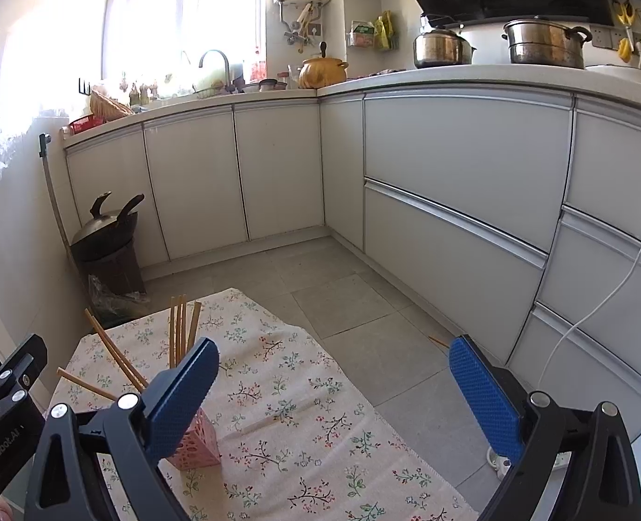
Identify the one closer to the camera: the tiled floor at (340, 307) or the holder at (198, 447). The holder
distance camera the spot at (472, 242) 63.6 centimeters
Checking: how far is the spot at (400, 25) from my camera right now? 117.3 centimeters
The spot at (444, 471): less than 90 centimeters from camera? Yes
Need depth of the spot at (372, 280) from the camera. 115.5 centimeters
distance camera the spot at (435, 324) 89.5 centimeters
